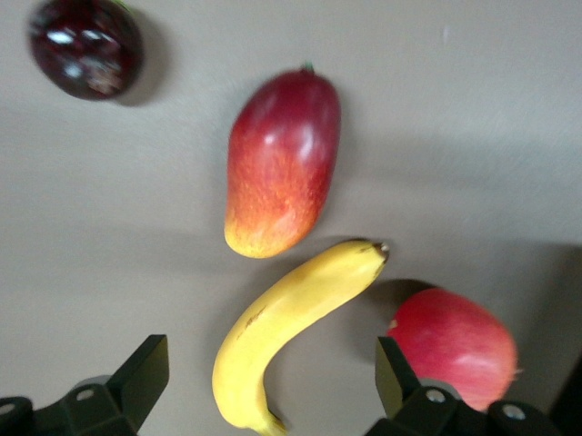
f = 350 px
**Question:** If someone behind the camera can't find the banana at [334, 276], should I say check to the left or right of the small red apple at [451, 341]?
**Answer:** left

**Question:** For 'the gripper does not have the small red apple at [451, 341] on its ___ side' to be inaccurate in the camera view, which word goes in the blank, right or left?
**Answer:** right

